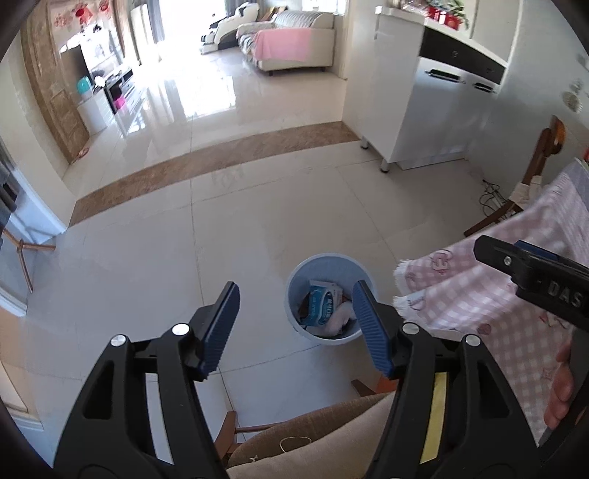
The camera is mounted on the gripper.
Comparing how far the blue-and-white box seen at 322,300 and the pink checked tablecloth seen at 479,291 are from the camera, the nearer is the pink checked tablecloth.
The white wrapper seen at 341,315 lies at roughly 66.6 centimeters from the camera.
Along the optical axis, the point at 418,144 is offset behind the point at 443,60 by 43.6 centimeters.
The depth of the cream tile floor seen at 228,236 is 93.8 centimeters.
Relative to the camera, the point at 412,216 sits at a depth of 101.8 centimeters.
The point at 297,254 appears at a camera distance of 89.7 centimeters.
Of the point at 190,128 and the point at 373,90, the one with the larger depth is the point at 190,128.
The Euclidean distance from the blue-and-white box seen at 322,300 to the point at 412,216 measures 66.2 centimeters.
